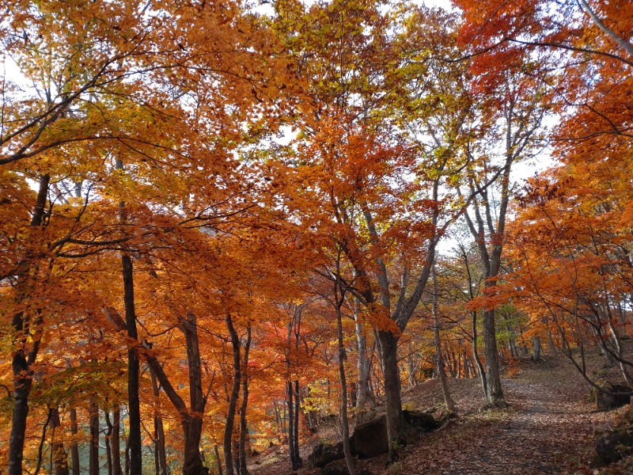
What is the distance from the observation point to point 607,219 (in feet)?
28.3

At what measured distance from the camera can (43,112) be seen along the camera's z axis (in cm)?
477

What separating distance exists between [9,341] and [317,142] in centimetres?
708

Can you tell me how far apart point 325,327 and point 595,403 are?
10371 mm

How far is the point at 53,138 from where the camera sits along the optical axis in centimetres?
441

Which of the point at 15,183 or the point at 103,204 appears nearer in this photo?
the point at 15,183

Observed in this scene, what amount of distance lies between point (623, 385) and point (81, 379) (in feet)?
48.3

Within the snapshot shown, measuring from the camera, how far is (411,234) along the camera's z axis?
322 inches

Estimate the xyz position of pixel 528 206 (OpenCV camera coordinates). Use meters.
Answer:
(7.05, -1.04, 11.70)

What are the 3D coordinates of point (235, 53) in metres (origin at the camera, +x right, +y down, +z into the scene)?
(-0.96, -2.19, 4.19)

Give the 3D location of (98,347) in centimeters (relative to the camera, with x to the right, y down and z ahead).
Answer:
(-408, 205, 659)

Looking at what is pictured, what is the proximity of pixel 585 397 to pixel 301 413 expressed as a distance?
16726 millimetres

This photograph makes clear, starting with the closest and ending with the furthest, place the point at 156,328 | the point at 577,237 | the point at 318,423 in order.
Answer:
the point at 577,237 → the point at 156,328 → the point at 318,423

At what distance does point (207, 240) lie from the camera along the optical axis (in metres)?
7.04

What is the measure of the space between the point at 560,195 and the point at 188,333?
10091 millimetres

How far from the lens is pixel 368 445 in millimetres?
10711

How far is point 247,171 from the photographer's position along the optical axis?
5.48 metres

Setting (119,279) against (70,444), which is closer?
(119,279)

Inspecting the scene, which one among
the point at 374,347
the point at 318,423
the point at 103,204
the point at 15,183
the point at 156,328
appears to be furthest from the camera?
the point at 318,423

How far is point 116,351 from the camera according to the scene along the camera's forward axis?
299 inches

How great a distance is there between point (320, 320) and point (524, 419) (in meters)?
8.73

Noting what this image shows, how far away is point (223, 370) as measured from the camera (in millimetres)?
14039

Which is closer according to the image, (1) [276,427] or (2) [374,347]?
(2) [374,347]
